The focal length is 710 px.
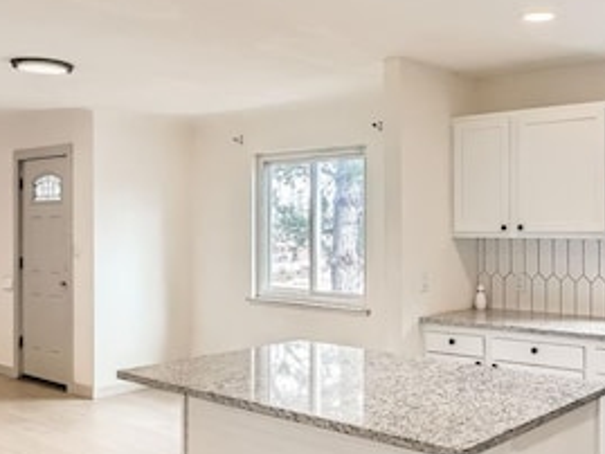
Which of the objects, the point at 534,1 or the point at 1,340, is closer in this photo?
the point at 534,1

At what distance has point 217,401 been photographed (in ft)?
7.95

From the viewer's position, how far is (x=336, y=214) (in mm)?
5899

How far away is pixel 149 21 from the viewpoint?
364 centimetres

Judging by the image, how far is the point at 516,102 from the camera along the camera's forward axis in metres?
4.38

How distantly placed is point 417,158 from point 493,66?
0.76 metres

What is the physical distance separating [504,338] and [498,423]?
1.94 meters

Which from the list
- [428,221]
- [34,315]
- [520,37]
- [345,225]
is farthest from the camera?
[34,315]

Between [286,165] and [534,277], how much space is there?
2.67m

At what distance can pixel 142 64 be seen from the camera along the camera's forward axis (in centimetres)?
461

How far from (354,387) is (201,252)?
15.3 ft

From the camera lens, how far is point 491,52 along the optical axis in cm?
390

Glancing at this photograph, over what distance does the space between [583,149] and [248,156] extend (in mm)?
3416

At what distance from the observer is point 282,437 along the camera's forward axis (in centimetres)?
255

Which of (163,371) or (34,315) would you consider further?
(34,315)

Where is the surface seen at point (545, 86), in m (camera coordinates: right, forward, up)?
(1.51, 4.24, 0.88)

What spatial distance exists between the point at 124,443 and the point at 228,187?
2497 millimetres

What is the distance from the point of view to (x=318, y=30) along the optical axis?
364 centimetres

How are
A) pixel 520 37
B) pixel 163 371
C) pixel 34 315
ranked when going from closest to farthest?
pixel 163 371, pixel 520 37, pixel 34 315

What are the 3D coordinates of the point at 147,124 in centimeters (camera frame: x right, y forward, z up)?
(-133, 679, 92)

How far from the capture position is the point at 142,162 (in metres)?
6.75

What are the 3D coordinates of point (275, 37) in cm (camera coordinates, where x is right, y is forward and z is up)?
(-12, 382, 99)
